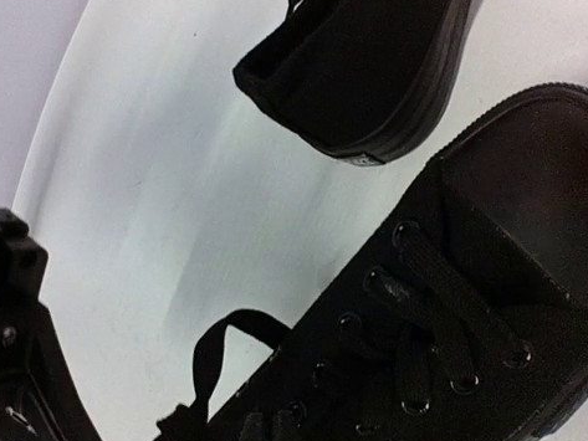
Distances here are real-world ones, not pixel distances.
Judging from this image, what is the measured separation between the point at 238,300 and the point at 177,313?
53 millimetres

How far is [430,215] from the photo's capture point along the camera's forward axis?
0.115m

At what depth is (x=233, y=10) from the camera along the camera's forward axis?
267mm

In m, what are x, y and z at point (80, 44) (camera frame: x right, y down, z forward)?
(-0.276, -0.229, 0.475)

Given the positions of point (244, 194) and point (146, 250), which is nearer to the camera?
point (244, 194)

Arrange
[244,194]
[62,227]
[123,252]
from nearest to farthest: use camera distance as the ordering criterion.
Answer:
1. [244,194]
2. [123,252]
3. [62,227]

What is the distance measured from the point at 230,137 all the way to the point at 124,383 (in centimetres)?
18.8

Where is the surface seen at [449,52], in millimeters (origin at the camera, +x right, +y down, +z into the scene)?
(61, -65, 152)

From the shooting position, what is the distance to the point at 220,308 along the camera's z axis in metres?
0.226

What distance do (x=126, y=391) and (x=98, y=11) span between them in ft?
1.458

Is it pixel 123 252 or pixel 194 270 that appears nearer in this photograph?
pixel 194 270

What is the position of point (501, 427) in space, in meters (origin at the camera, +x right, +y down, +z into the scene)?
(0.058, 0.058, 0.101)

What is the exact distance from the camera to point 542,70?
0.139 m

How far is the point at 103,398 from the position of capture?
0.965 feet

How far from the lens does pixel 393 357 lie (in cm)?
11.2

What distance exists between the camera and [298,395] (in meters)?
0.128

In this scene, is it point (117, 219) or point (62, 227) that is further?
point (62, 227)

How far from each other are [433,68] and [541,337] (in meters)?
0.099

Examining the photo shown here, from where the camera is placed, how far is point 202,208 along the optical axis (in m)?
0.250

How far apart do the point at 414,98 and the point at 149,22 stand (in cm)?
29.9

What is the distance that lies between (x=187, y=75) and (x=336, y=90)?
186 mm

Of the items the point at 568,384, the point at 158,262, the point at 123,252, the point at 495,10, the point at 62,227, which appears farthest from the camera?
the point at 62,227

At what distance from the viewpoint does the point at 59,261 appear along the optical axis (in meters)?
0.385
